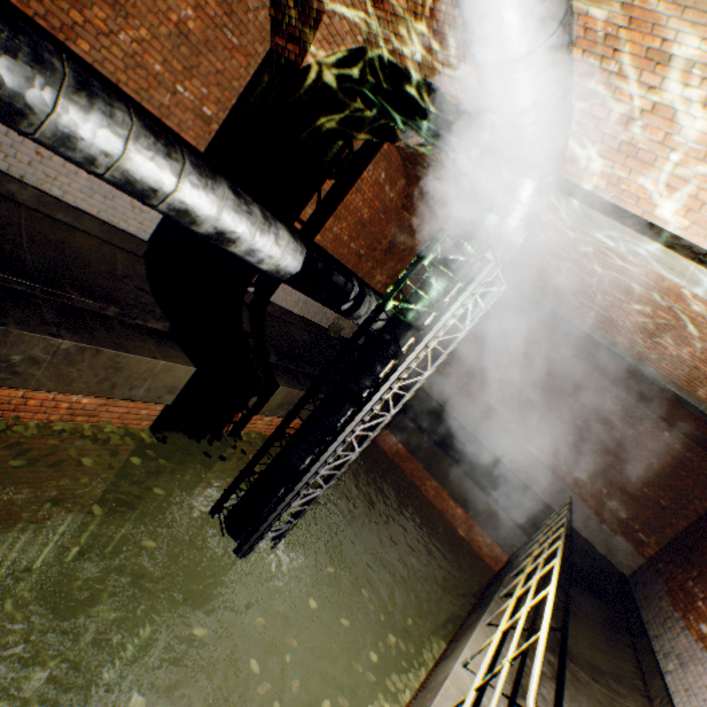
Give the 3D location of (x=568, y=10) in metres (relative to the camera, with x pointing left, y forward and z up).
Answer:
(-1.38, 2.97, 2.21)

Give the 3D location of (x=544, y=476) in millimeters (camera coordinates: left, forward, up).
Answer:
(-5689, 12864, -3705)

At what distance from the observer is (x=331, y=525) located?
13.2 meters

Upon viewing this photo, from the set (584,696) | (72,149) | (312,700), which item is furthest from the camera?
(312,700)

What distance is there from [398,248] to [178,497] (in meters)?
7.52

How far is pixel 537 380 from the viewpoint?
1350cm

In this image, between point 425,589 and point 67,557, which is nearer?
point 67,557

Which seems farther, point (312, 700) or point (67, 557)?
point (312, 700)

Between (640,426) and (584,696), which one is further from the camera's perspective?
(640,426)

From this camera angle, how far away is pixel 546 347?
13.6 m

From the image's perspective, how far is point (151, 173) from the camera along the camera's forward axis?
3.52 meters

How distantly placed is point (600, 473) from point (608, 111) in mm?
11282

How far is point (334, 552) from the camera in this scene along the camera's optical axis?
1266cm

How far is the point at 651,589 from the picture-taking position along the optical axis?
30.9ft

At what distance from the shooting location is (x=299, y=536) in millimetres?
12421

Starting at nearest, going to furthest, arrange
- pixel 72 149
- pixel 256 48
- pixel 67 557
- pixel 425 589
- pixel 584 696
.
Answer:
pixel 72 149
pixel 584 696
pixel 256 48
pixel 67 557
pixel 425 589

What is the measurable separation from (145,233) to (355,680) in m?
10.1

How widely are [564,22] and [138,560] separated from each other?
9637 mm

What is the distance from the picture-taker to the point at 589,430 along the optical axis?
12.6 meters

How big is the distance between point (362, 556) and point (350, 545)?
1.59 ft

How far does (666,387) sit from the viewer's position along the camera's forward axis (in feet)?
26.2

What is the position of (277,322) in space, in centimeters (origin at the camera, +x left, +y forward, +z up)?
(171, 963, 68)

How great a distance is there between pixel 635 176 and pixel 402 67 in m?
2.93
